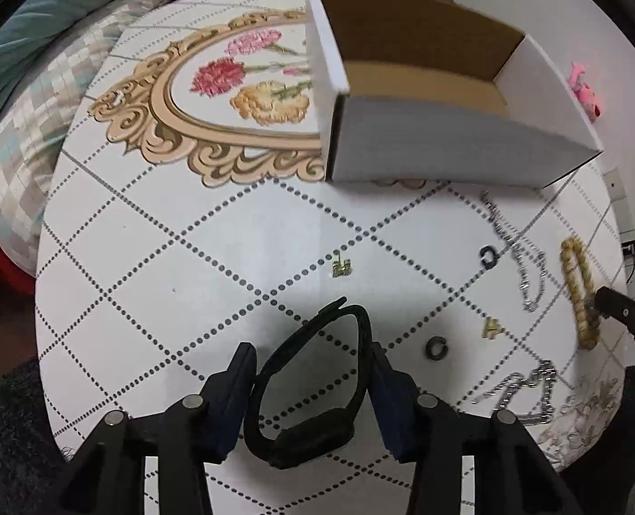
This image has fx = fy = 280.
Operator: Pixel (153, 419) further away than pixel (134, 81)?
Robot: No
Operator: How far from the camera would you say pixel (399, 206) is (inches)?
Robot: Roughly 6.0 in
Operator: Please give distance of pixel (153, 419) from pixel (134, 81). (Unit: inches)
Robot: Roughly 10.4 in
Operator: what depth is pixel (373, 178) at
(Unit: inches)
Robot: Roughly 6.0 in
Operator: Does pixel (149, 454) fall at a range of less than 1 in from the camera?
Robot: No
